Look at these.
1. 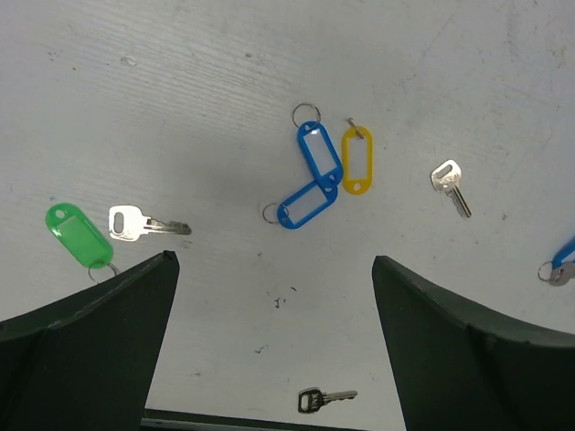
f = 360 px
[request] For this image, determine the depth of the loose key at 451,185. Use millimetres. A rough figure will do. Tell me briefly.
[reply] It's about 281 mm away.
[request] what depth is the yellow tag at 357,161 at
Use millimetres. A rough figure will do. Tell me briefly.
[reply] The depth is 260 mm.
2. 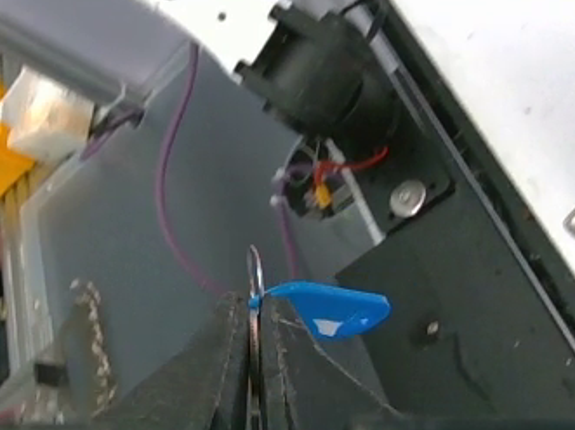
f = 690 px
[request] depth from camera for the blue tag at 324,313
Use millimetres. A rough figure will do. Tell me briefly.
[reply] 172 mm, roughly.
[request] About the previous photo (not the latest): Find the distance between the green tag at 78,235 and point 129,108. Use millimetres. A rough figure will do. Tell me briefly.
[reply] Roughly 89 mm in a straight line.
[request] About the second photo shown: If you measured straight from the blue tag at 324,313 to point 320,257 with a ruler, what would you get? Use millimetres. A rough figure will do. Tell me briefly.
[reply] ~416 mm
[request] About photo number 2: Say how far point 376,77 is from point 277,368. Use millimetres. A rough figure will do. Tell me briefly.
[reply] Looks like 467 mm.
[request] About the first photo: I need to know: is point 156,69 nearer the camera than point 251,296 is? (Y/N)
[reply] Y
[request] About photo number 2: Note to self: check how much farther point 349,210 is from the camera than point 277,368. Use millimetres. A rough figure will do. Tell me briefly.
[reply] Estimated 484 mm.
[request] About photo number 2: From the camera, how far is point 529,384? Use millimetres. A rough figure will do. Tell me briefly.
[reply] Approximately 444 mm.
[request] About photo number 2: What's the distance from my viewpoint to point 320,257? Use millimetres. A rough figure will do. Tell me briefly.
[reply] It's roughly 587 mm from the lens.
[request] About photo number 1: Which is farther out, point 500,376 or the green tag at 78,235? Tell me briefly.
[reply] Probably the green tag at 78,235.
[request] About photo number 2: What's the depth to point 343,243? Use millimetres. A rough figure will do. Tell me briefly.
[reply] It's about 576 mm away.
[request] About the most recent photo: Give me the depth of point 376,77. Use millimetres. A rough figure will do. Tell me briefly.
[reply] Roughly 542 mm.
